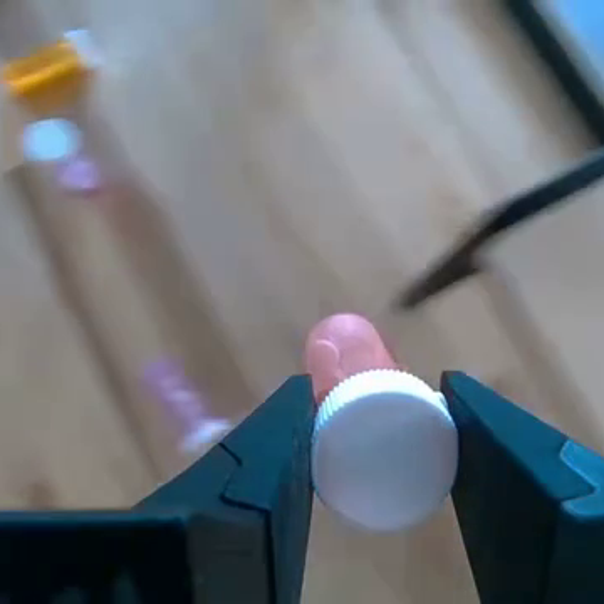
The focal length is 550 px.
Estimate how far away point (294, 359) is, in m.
0.377
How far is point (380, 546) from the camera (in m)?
0.356
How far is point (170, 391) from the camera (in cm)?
36.4
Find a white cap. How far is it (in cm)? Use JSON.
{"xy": [383, 437], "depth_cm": 9.0}
